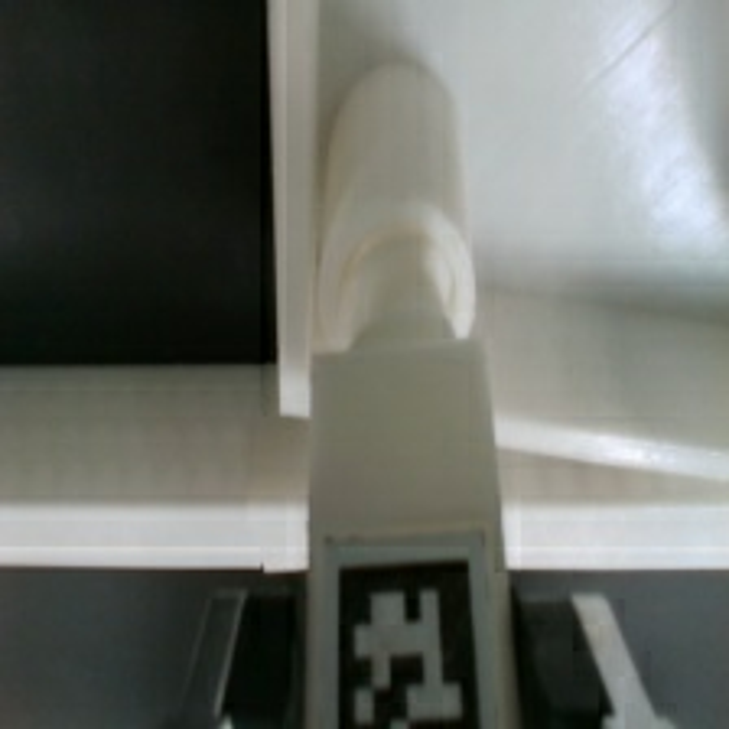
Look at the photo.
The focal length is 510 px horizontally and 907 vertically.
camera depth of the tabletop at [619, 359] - 0.14 m
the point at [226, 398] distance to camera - 0.16 m
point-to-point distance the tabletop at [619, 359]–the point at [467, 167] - 0.05 m
